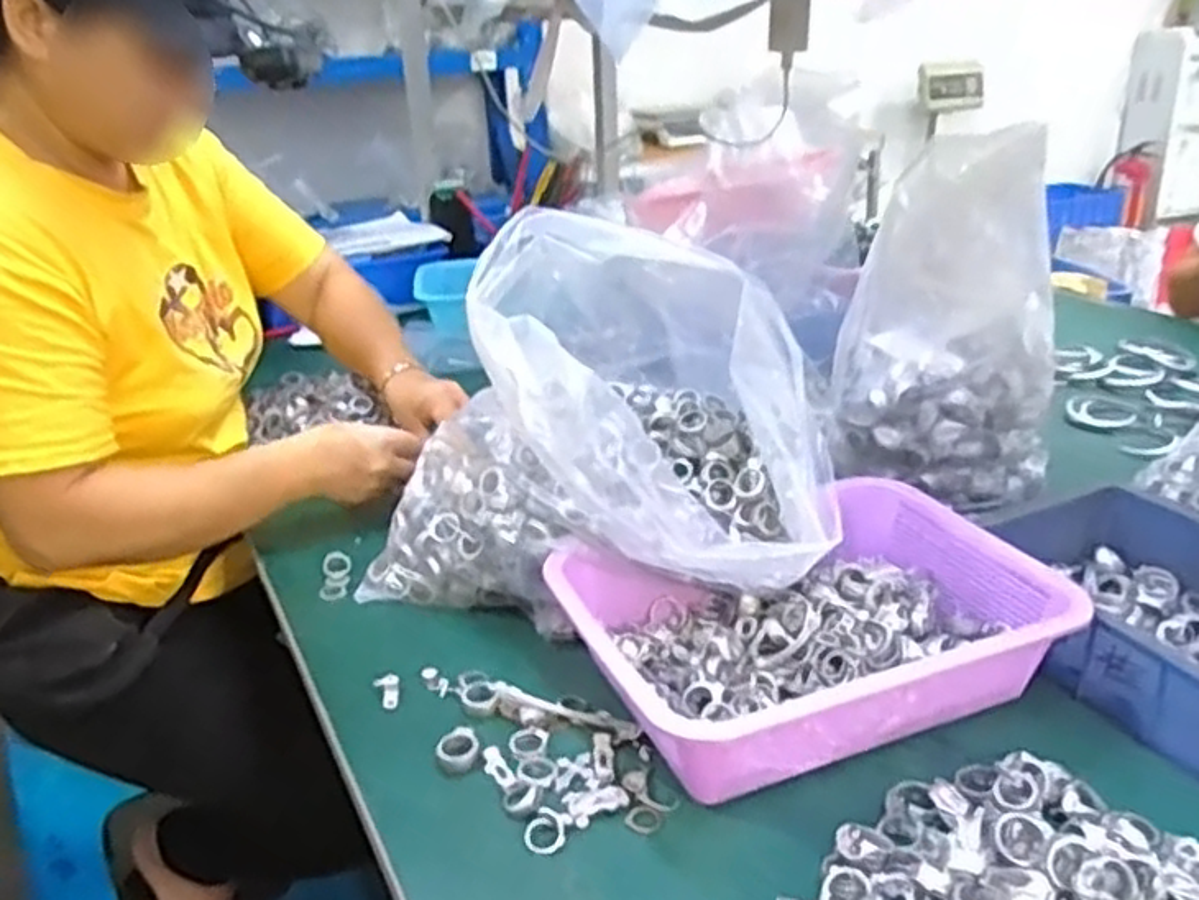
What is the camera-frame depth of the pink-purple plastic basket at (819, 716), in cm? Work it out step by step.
Edges: (632, 717), (1055, 570)
True size parallel to the image plane ≈ 30.0 cm
Size in the image = √((1055 − 632)² + (717 − 570)²) = 448 px
Focal length ≈ 970 px
Distance = focal length × true size ÷ size in the image = 970 × 30.0 ÷ 448 = 65.0 cm
